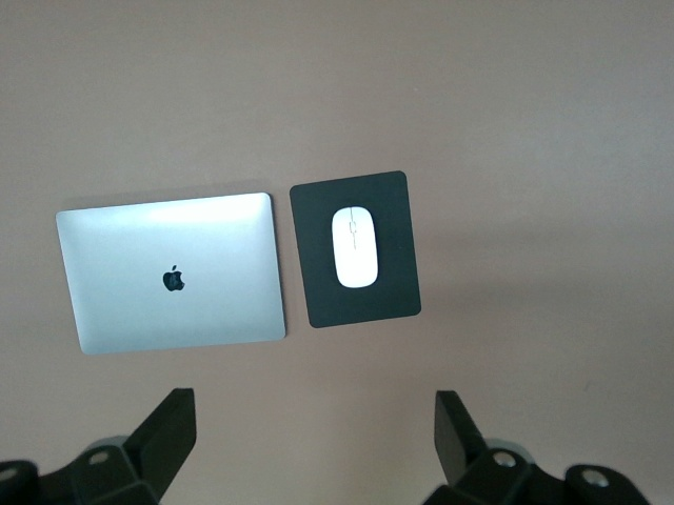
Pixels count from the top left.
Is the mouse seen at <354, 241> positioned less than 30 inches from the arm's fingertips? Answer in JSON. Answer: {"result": true}
